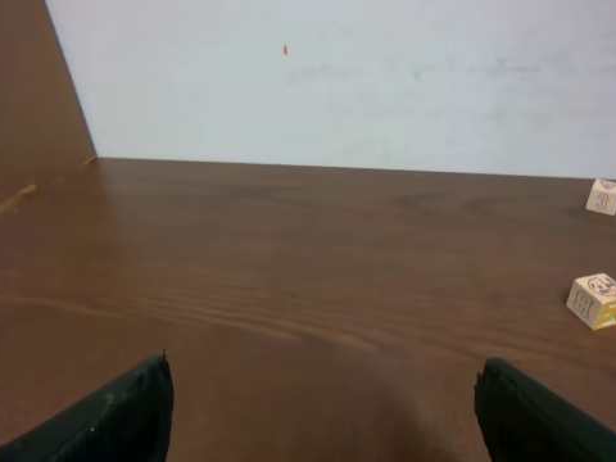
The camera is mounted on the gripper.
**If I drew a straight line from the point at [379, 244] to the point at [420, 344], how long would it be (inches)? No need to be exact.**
About 6 inches.

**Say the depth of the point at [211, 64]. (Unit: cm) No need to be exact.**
About 61 centimetres.

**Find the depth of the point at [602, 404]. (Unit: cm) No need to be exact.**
About 27 centimetres.

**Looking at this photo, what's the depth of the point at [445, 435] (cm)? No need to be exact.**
About 26 centimetres.

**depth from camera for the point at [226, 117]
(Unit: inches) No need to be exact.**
About 26 inches.

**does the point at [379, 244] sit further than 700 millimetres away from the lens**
No.

